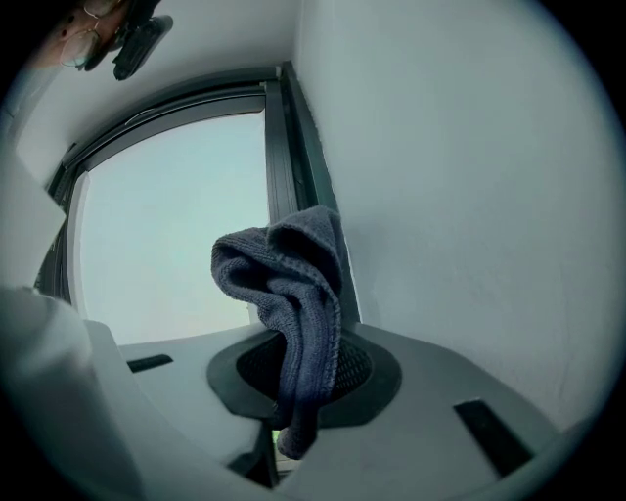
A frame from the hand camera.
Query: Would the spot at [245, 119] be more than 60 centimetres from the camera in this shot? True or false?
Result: False.
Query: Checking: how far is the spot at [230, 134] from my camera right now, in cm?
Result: 30.2 centimetres.
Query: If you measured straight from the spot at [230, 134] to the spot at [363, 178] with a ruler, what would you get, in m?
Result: 0.412 metres.
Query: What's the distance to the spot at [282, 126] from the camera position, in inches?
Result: 7.2 inches.
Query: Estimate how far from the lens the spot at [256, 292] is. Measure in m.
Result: 0.090 metres.
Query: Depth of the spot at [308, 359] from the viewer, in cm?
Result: 8.1 centimetres.
